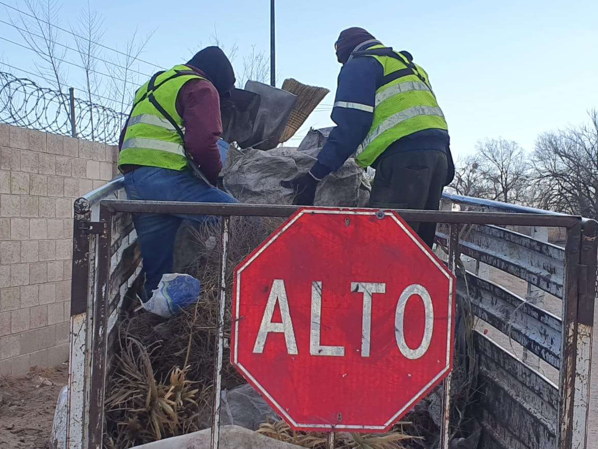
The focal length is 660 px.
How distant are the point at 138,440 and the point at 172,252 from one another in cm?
111

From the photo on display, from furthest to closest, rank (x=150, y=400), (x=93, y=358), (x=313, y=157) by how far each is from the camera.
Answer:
(x=313, y=157), (x=150, y=400), (x=93, y=358)

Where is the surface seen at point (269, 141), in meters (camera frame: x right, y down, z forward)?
(-0.25, -0.69, 5.48)

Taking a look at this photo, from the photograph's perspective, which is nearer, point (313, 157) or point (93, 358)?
point (93, 358)

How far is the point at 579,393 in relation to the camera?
7.01 feet

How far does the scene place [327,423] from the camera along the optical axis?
209 centimetres

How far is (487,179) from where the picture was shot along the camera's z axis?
51453 millimetres

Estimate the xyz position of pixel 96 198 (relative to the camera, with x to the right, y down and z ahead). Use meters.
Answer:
(-0.78, -0.10, 2.50)

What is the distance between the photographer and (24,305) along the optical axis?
6948 millimetres

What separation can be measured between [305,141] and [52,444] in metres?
3.75

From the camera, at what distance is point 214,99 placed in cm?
381

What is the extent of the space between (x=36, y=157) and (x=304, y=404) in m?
5.82

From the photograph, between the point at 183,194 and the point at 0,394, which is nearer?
the point at 183,194

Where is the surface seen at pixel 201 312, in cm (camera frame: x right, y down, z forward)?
(-50, 45, 335)

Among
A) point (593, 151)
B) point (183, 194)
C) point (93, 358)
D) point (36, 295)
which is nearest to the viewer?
point (93, 358)

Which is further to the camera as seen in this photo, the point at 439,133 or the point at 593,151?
the point at 593,151

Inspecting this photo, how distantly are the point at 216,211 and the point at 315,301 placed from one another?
42cm

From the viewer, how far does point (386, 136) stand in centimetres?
393

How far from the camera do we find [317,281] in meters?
2.07

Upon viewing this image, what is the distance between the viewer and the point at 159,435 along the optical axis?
280 centimetres

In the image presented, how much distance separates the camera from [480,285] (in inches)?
127

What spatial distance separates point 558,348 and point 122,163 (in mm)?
2522

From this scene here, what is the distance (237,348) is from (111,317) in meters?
0.74
